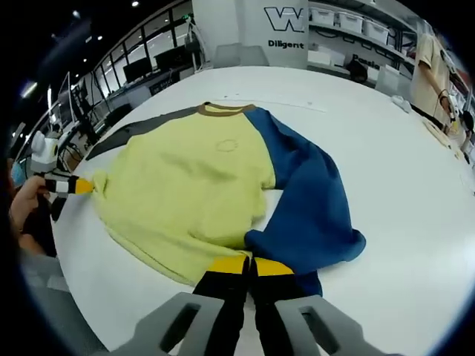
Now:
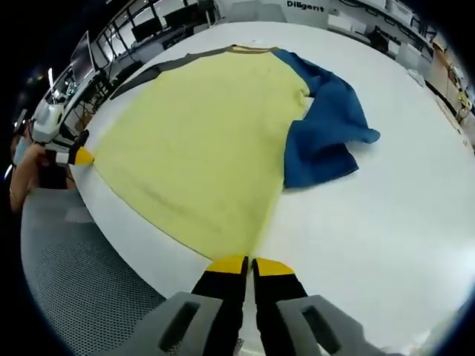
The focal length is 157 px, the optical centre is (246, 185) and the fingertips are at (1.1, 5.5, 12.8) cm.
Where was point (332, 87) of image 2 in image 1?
[311, 170]
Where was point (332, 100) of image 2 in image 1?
[307, 192]
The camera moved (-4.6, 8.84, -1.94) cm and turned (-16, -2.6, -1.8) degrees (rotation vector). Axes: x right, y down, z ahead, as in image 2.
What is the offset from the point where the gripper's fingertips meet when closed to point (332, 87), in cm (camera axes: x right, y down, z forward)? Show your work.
Same point in image 1: (311, 170)
Lens distortion: too large to triangulate
Estimated depth ≈ 16.9 cm
Right of the camera ≈ 12.6 cm
Down from the camera ≈ -14.4 cm
From the fingertips = (right, down, depth) - fingertips = (12.6, -14.4, 16.9) - (1.1, 5.5, 12.8) = (11.5, -19.9, 4.1) cm
Between the fingers? no
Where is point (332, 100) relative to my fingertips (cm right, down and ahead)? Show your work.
Same point in image 1: (307, 192)
Lens distortion: too large to triangulate
Estimated depth ≈ 16.6 cm
Right of the camera ≈ 11.6 cm
Down from the camera ≈ -11.6 cm
From the fingertips = (right, down, depth) - fingertips = (11.6, -11.6, 16.6) - (1.1, 5.5, 12.8) = (10.5, -17.1, 3.8) cm
Between the fingers? no
